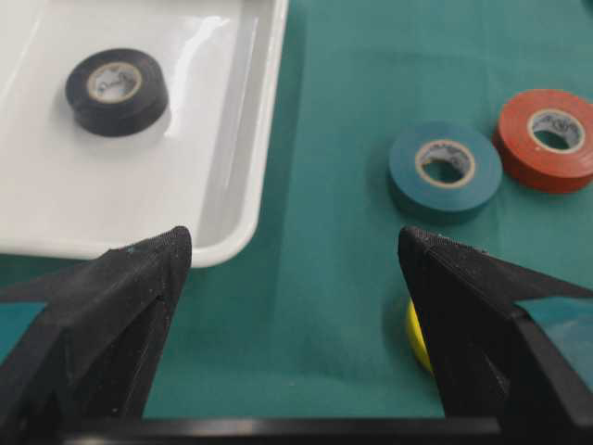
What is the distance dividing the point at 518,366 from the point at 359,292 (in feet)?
0.823

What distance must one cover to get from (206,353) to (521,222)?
0.692 ft

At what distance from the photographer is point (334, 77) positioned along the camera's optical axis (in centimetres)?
43.8

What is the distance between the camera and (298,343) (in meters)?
0.332

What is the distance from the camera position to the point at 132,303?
0.119m

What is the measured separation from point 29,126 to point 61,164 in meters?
0.045

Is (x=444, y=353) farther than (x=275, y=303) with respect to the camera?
No

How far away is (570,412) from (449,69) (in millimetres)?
390

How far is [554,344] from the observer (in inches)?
3.56

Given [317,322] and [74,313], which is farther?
[317,322]

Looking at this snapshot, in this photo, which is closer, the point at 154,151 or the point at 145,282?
the point at 145,282

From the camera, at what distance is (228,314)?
1.118 ft

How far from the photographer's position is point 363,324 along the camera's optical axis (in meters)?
0.337

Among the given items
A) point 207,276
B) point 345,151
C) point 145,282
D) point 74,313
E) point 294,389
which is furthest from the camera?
point 345,151

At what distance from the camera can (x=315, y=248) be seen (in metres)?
0.363

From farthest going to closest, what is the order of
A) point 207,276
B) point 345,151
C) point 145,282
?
1. point 345,151
2. point 207,276
3. point 145,282

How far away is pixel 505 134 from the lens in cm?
38.5

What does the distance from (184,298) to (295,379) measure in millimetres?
80

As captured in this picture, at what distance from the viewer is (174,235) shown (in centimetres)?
15.0

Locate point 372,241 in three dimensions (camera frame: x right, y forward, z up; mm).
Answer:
(52, 365, -14)

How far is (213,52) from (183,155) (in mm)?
100

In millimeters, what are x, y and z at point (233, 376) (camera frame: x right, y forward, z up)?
(-29, 322, -87)

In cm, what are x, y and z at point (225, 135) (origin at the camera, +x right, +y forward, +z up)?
(-4.3, 40.9, 5.7)
